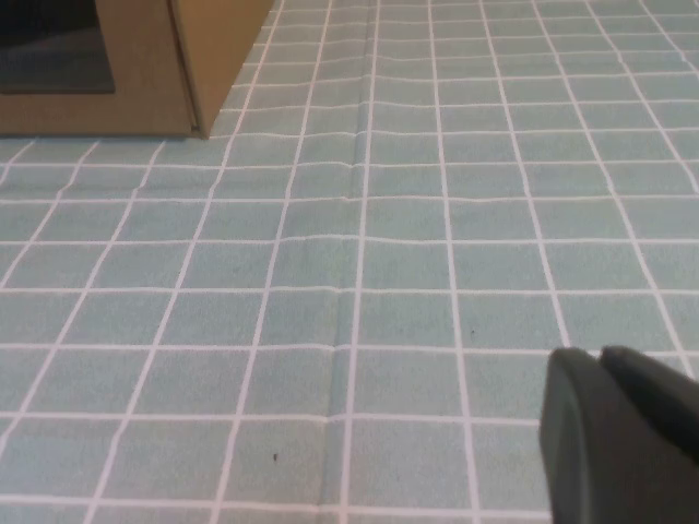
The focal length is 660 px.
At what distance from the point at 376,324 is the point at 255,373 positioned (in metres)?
0.061

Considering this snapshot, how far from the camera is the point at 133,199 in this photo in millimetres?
407

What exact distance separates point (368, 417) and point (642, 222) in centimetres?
19.4

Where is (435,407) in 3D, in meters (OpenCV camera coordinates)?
(0.039, 0.058, 0.275)

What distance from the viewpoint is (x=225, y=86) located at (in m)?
0.499

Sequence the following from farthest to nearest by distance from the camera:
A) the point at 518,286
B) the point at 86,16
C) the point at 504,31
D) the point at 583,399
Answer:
the point at 504,31, the point at 86,16, the point at 518,286, the point at 583,399

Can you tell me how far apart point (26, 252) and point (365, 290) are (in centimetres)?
19.4

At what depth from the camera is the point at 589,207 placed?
14.60 inches

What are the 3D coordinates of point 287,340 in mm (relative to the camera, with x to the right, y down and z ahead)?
(-25, 33, 309)

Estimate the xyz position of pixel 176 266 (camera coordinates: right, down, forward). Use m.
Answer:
(-0.088, -0.001, 0.355)

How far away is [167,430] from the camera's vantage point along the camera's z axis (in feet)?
0.903

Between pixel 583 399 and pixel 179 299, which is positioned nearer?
pixel 583 399

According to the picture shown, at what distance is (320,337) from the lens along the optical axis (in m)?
0.309

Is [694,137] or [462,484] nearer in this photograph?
[462,484]

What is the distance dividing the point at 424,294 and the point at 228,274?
0.338ft

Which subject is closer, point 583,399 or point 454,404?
point 583,399

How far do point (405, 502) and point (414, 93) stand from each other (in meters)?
0.327

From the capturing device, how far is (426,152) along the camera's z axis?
0.426 m

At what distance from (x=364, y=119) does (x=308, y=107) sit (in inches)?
1.81

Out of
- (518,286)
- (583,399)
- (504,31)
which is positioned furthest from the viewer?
(504,31)

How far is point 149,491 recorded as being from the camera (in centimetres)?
25.5

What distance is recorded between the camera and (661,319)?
0.304 metres

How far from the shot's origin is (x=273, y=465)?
260 millimetres
